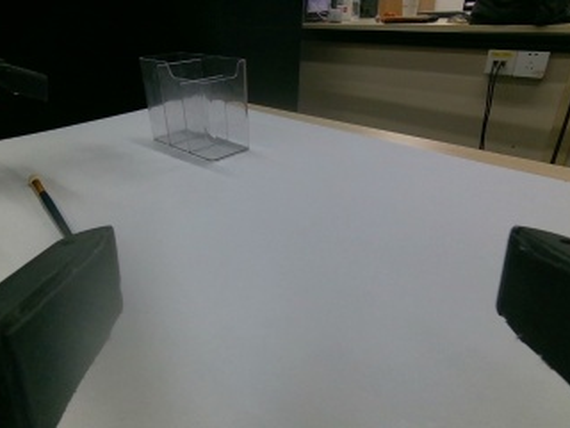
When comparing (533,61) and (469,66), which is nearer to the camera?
(533,61)

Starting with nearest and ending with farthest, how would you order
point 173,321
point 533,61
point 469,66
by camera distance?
point 173,321 → point 533,61 → point 469,66

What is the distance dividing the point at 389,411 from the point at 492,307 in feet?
0.311

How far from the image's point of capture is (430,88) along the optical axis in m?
1.390

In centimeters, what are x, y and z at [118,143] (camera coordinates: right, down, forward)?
(-21.1, -8.9, 48.3)

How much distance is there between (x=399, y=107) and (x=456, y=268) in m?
1.343

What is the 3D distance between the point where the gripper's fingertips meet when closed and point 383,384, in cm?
10.0

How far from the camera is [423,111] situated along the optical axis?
4.705 feet

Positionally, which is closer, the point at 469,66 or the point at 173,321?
the point at 173,321

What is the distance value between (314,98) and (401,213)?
1.461 m

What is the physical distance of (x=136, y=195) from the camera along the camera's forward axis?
0.351 meters

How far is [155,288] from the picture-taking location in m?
0.236

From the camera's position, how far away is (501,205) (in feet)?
1.055

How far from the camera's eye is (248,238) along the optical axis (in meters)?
0.285

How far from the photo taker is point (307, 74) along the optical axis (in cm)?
165.7

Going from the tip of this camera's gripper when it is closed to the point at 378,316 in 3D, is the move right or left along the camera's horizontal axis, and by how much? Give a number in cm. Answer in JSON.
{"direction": "right", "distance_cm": 4.5}

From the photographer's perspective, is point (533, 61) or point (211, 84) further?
point (533, 61)

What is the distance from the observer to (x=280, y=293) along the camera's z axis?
0.230 meters

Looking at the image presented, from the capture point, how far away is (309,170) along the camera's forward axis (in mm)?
394

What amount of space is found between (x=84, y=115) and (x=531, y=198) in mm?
820

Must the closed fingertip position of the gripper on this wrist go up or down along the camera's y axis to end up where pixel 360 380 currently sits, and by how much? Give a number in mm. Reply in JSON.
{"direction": "down", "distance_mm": 69}

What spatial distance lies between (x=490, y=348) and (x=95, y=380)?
0.621 feet

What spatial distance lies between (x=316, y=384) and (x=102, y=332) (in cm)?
11.9

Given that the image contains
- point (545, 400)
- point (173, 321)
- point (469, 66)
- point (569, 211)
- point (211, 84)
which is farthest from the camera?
point (469, 66)

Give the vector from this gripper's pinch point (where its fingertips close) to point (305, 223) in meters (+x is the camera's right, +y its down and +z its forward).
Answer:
(0.011, 0.001, 0.189)

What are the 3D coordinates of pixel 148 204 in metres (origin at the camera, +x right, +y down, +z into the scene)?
(-0.119, -0.009, 0.334)

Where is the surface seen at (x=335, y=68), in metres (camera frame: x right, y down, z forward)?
(0.203, -0.587, 1.570)
